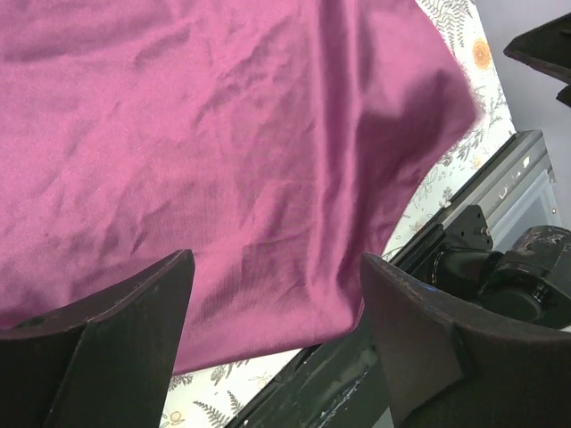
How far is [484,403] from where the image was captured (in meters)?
0.06

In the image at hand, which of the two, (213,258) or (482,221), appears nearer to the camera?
(213,258)

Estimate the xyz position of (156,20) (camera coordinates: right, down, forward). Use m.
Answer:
(-0.088, -0.142, 0.251)

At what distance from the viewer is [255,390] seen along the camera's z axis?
11.66 inches

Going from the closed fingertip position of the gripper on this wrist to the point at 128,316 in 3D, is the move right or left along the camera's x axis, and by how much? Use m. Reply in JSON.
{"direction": "left", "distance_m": 0.036}

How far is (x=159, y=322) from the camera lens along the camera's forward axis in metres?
0.11

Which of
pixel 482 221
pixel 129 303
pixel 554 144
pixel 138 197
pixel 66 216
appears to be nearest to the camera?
pixel 129 303

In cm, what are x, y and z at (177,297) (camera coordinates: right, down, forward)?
(-3.7, 3.0, 13.0)

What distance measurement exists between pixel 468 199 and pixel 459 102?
122mm

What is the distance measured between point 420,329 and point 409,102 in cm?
33.4

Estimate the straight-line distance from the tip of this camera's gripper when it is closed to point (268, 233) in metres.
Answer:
0.15

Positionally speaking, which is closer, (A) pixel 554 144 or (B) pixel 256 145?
(B) pixel 256 145

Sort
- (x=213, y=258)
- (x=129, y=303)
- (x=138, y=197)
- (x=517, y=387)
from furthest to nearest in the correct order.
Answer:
1. (x=213, y=258)
2. (x=138, y=197)
3. (x=129, y=303)
4. (x=517, y=387)

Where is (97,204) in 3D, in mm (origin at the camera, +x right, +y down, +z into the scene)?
(-122, -9, 235)

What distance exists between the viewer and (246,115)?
28.7 cm

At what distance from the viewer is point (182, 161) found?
0.26 m

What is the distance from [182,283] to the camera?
137mm

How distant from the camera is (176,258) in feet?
0.43

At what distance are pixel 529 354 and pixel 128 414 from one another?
0.09 m

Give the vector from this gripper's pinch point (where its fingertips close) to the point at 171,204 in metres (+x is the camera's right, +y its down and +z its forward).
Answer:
(-0.078, -0.027, 0.110)

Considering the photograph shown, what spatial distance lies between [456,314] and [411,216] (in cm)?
32.5

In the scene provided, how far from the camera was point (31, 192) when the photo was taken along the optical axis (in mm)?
216

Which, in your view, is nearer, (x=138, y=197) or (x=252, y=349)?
(x=138, y=197)

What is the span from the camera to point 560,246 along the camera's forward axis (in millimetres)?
301

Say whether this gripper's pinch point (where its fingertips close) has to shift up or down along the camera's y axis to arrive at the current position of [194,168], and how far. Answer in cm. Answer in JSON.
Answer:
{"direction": "up", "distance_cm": 5.5}

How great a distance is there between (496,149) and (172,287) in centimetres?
49.4

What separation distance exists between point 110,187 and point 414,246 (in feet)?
1.02
